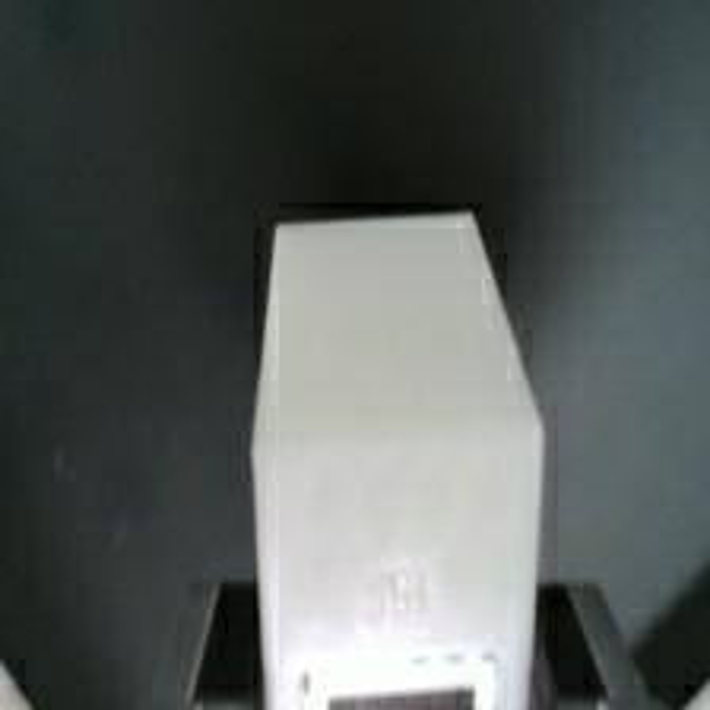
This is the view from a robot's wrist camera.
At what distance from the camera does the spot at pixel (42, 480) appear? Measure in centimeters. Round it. 11 cm
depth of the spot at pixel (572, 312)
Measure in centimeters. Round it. 11 cm
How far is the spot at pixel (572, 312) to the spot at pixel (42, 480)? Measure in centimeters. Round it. 12 cm
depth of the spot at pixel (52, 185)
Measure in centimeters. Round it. 10 cm
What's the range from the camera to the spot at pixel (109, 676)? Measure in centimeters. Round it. 12 cm
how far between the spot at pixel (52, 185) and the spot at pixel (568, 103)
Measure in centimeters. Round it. 10 cm
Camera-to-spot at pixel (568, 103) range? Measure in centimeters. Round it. 10 cm
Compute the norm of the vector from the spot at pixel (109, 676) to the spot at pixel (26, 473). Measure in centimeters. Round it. 3 cm
